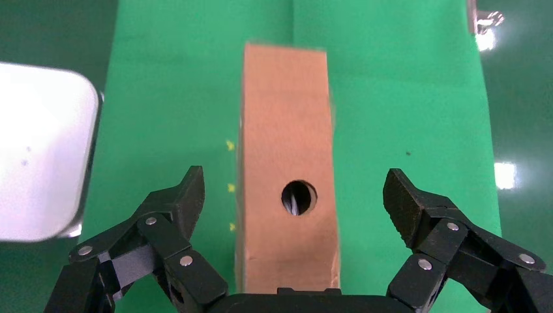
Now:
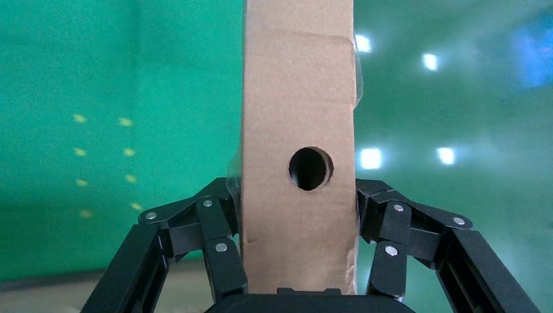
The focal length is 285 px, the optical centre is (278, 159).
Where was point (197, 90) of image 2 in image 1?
[356, 98]
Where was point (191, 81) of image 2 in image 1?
[348, 86]
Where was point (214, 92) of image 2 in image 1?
[378, 98]
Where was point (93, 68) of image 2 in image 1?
[236, 78]
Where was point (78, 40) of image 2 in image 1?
[220, 47]
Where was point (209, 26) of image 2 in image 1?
[366, 13]
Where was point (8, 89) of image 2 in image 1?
[154, 108]
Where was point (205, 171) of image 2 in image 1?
[371, 207]
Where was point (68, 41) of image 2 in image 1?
[210, 49]
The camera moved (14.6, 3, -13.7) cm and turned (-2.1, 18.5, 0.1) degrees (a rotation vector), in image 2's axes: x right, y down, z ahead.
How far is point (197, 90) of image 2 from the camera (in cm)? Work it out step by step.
Same point in image 1: (356, 98)
Lens distortion: small
Without the rotation = (356, 98) rotated by (2.1, -18.5, -0.1) degrees = (262, 89)
Parallax in x = 262 - 197 = 65 px
Pixels from centre = 262 - 278 = -16 px
Depth = (focal length * move right - pixels from centre * move ahead) / parallax = (285 * 14.6 - (-16) * (-13.7)) / 65 = (4161 - 219.2) / 65 = 3941.8 / 65 = 60.6 cm
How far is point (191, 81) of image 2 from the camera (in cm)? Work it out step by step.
Same point in image 1: (348, 86)
Lens distortion: small
Without the rotation = (348, 86) rotated by (2.1, -18.5, -0.1) degrees = (255, 77)
Parallax in x = 255 - 191 = 64 px
Pixels from centre = 255 - 278 = -23 px
Depth = (focal length * move right - pixels from centre * move ahead) / parallax = (285 * 14.6 - (-23) * (-13.7)) / 64 = (4161 - 315.1) / 64 = 3845.9 / 64 = 60.1 cm
